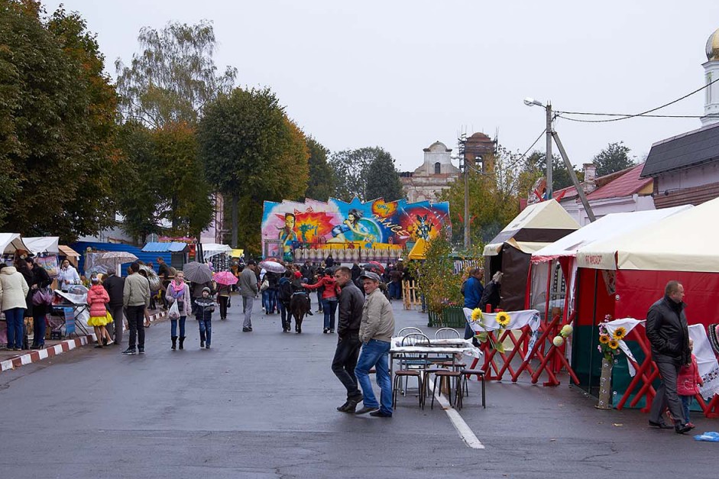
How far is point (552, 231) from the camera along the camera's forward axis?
23781mm

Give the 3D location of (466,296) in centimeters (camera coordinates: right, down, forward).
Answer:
(218, 117, 2082)

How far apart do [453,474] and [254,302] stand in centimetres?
4104

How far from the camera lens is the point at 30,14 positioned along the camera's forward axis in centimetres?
4045

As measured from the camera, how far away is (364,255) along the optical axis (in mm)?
63366

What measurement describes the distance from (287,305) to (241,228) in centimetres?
5276

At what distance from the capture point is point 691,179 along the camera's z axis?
30896 mm

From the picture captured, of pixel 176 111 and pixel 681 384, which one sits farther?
pixel 176 111

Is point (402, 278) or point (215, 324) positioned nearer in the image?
point (215, 324)

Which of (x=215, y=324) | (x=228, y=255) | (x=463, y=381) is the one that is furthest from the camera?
(x=228, y=255)

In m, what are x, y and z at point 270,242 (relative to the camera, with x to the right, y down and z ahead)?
(-5.67, 0.19, 64.51)

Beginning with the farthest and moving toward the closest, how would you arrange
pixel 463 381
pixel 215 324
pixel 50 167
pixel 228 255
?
pixel 228 255, pixel 50 167, pixel 215 324, pixel 463 381

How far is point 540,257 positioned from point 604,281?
2.15 meters

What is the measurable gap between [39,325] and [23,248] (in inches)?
142

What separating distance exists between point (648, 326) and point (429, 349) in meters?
2.68

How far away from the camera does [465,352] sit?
13.1 meters

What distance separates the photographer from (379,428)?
11.2 metres

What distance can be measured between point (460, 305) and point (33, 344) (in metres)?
11.8

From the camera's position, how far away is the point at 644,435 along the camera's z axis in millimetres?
11187

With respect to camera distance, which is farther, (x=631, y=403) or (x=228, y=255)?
(x=228, y=255)

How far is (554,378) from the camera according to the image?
15.6 m

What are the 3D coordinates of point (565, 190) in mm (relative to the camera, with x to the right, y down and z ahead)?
(10529, -2496, 52322)

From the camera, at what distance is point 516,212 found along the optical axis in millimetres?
67007
